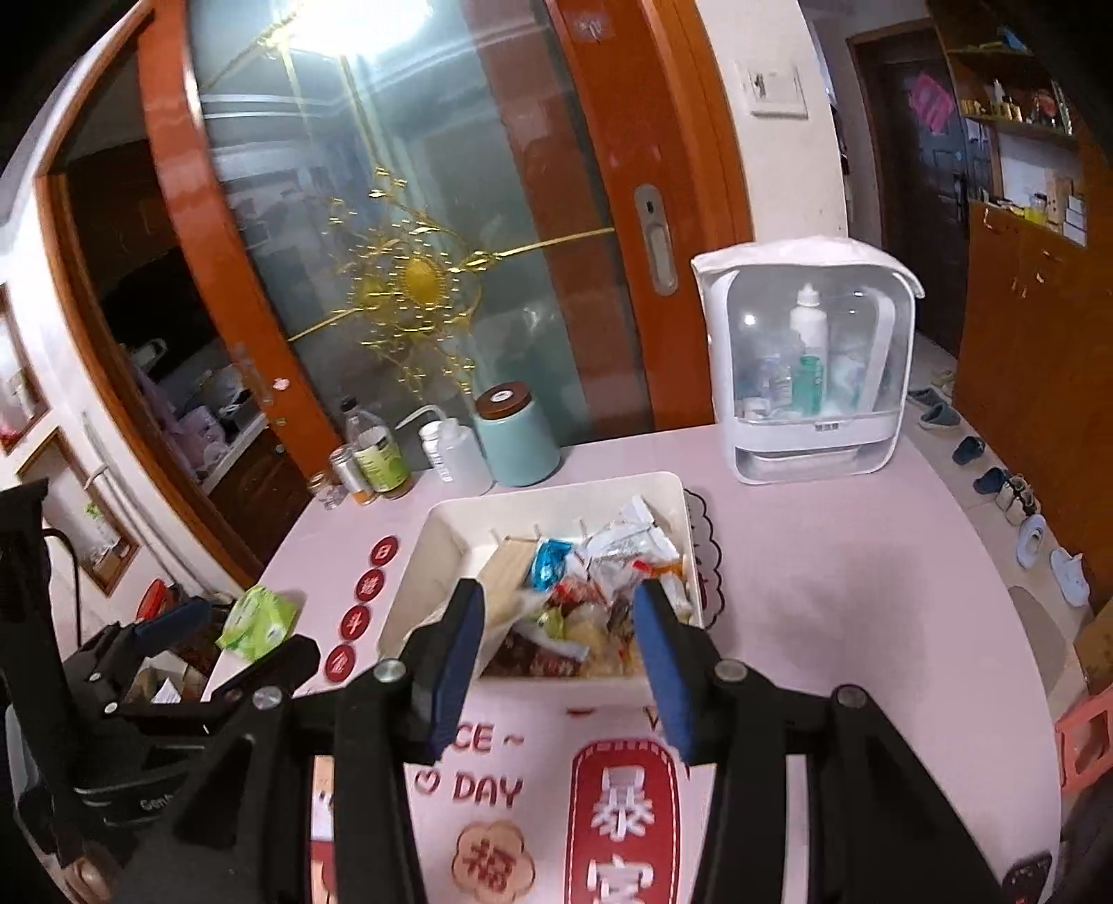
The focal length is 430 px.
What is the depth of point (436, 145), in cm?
44.6
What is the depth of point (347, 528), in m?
0.70
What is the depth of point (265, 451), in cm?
141.5
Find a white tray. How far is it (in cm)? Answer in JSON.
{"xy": [461, 532], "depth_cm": 56.1}
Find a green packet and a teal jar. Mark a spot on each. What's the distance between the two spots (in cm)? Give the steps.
Green packet: pixel (261, 619), depth ≈ 51.3 cm
Teal jar: pixel (519, 447), depth ≈ 61.4 cm
Gap in the image plane ≈ 48.1 cm
Depth gap = 61.4 - 51.3 = 10.1 cm
Total distance = sqrt(gap in the image plane^2 + depth gap^2) = sqrt(48.1^2 + 10.1^2) = 49.1 cm
